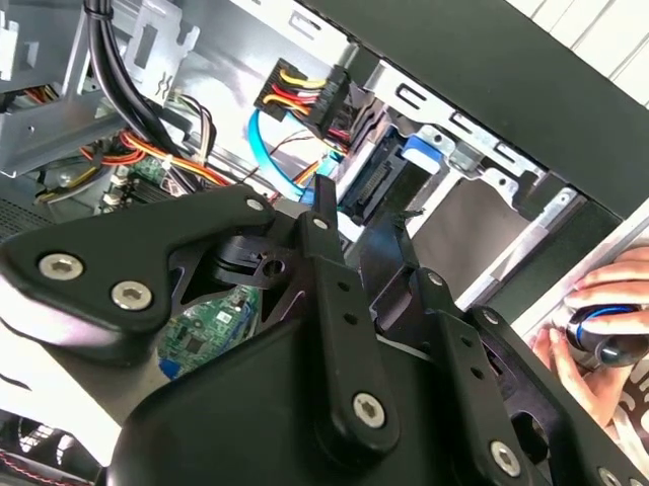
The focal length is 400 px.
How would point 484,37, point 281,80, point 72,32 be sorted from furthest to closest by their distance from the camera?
point 72,32 → point 281,80 → point 484,37

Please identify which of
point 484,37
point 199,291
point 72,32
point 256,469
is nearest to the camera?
point 256,469

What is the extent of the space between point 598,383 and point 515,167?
35.7 centimetres

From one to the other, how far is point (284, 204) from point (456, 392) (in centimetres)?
7.3

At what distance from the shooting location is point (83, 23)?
0.640 ft

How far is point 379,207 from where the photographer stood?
0.19 m

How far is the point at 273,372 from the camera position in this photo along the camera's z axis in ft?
0.23

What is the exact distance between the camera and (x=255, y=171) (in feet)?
1.15

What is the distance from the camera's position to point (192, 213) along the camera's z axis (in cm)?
9.3

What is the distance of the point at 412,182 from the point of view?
7.30 inches

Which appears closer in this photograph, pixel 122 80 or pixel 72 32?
pixel 122 80

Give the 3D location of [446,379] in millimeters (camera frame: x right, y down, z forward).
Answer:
(26, 29, 83)

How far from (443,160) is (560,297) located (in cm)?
29.0

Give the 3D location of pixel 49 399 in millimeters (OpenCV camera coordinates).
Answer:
(-46, 27, 66)

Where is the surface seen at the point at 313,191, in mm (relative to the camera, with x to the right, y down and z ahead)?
(-3, -18, 145)

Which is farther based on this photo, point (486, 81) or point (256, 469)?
point (486, 81)

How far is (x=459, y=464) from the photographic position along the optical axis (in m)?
0.07

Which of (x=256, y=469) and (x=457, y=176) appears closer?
(x=256, y=469)

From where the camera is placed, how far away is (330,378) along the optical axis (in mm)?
66

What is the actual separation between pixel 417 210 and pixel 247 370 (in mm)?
142

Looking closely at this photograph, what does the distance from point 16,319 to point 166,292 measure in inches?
0.87

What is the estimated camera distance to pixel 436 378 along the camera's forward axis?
0.285 ft
